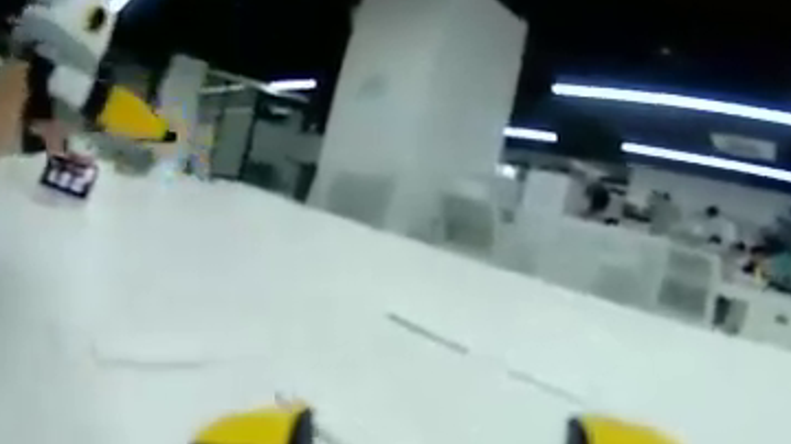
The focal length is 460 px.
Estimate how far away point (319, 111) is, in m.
4.850
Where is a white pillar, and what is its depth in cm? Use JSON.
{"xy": [422, 100], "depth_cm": 312.1}
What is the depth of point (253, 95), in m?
5.116
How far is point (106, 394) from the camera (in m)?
0.194
